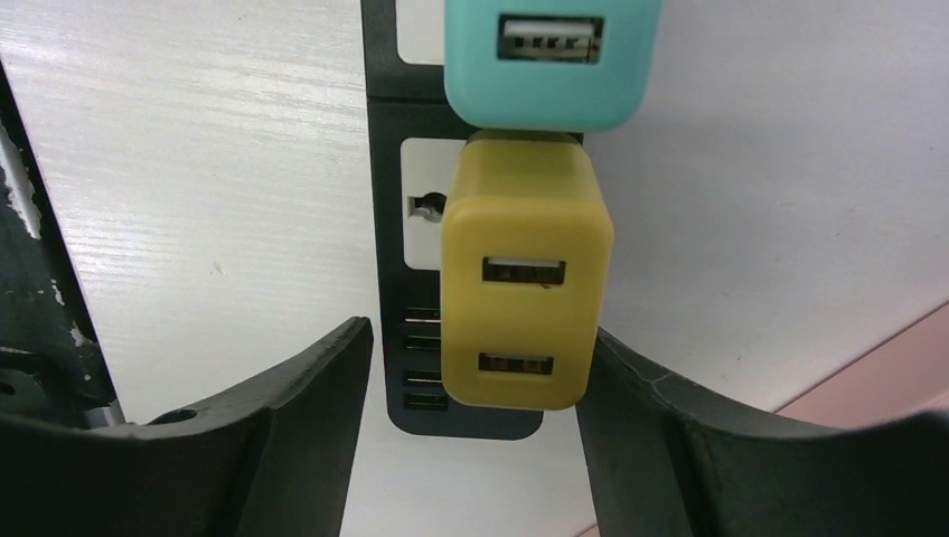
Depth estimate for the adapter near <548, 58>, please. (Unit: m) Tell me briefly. Approximately 0.060 m.
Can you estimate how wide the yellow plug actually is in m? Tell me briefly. Roughly 0.025 m.
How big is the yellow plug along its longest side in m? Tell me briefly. It's 0.049 m long.
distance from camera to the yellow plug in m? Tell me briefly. The yellow plug sits about 0.070 m away.
